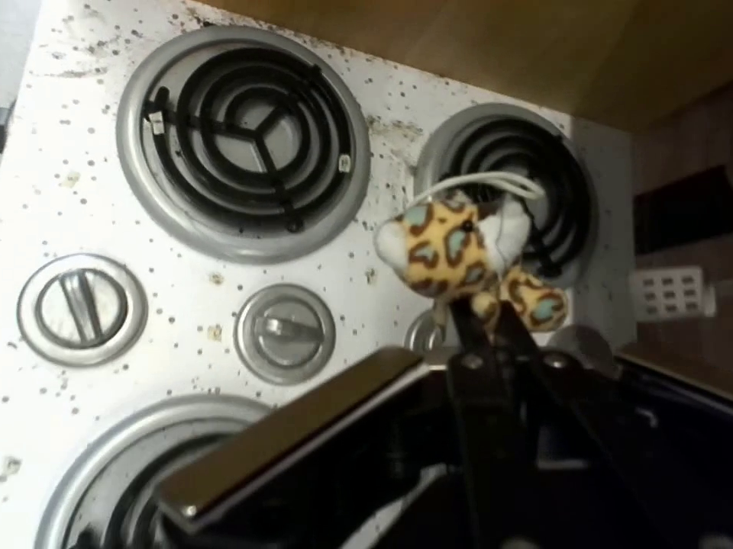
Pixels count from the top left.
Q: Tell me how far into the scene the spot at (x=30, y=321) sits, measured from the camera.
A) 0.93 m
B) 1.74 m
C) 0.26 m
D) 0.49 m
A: C
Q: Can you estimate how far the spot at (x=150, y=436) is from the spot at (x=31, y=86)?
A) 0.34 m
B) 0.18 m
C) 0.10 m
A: B
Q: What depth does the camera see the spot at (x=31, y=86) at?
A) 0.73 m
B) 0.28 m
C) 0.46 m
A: B
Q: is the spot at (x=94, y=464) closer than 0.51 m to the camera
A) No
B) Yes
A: B
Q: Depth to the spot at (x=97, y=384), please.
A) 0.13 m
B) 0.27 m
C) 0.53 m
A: B
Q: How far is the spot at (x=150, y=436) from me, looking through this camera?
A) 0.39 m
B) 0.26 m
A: B
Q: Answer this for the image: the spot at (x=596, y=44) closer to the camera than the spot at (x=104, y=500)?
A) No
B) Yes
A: A
